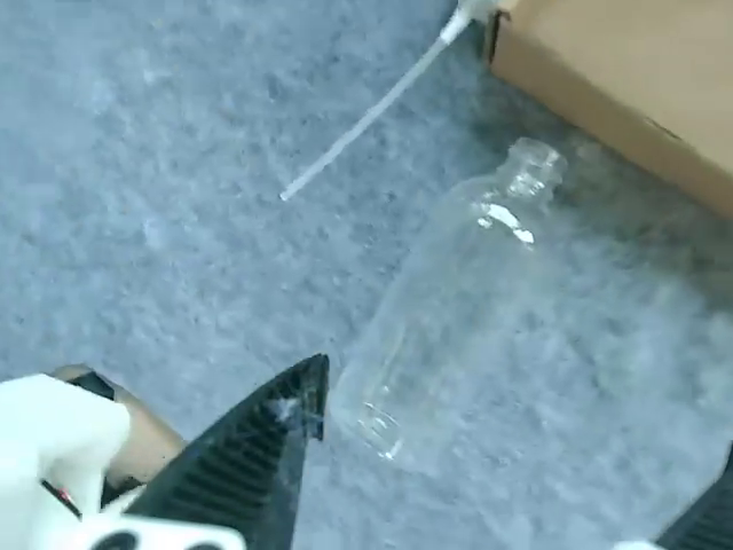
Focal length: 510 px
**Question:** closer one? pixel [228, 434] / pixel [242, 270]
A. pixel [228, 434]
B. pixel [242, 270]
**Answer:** A.

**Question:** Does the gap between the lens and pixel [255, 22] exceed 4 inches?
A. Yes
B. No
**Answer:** A.

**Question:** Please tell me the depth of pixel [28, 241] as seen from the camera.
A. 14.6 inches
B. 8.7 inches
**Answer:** B.

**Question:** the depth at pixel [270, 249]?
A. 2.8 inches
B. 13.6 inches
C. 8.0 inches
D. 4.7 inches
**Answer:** C.

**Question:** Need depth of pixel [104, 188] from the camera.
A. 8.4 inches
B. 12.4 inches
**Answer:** A.

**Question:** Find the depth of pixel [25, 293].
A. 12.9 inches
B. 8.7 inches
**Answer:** B.

